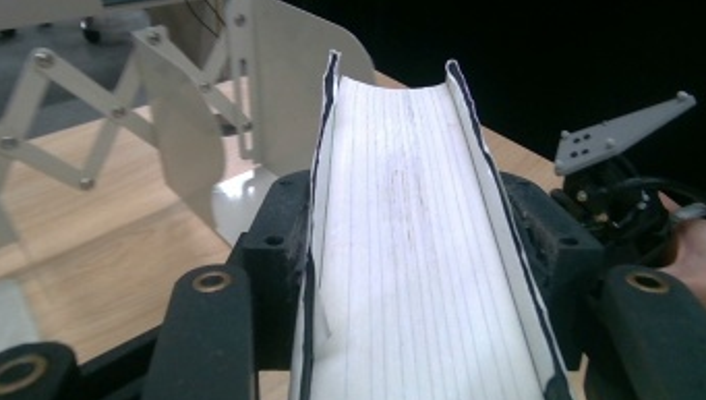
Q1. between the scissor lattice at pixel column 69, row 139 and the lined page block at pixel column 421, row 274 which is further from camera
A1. the scissor lattice

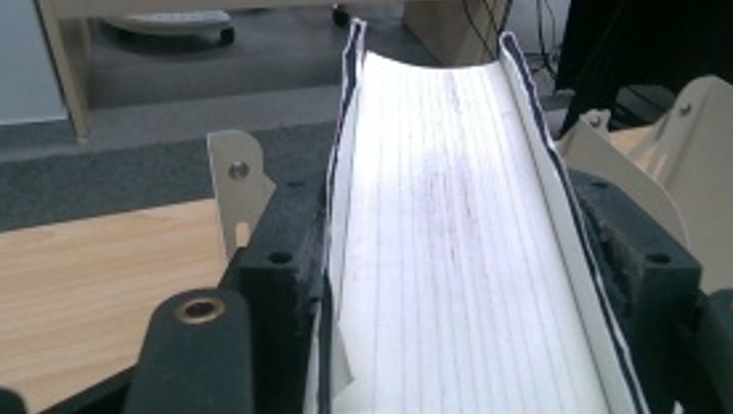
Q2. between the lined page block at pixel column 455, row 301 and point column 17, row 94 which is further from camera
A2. point column 17, row 94

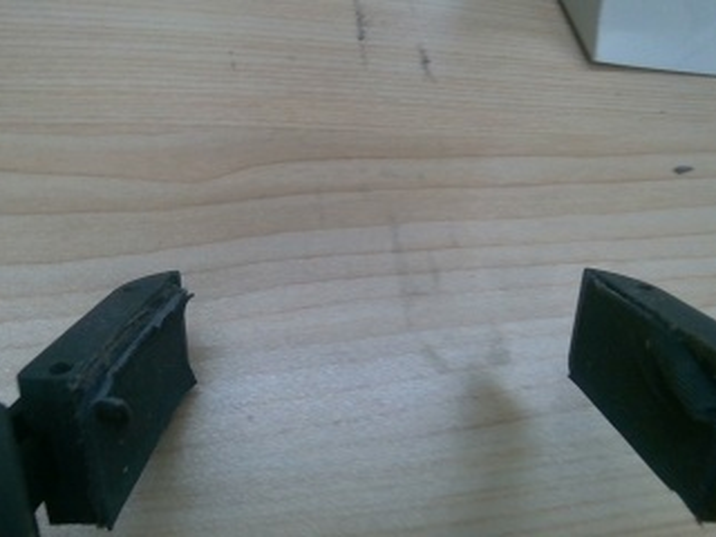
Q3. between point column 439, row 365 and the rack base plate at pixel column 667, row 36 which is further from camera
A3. the rack base plate at pixel column 667, row 36

